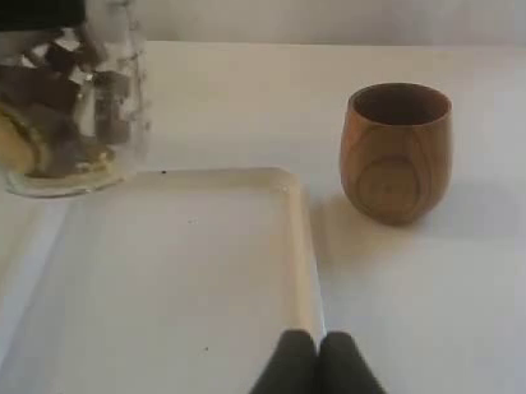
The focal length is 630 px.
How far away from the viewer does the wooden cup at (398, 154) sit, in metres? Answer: The depth is 0.413 metres.
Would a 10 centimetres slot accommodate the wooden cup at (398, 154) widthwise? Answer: yes
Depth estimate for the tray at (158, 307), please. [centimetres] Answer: Depth: 38.1 centimetres.
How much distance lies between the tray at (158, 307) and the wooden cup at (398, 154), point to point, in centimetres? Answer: The distance is about 18.1 centimetres.
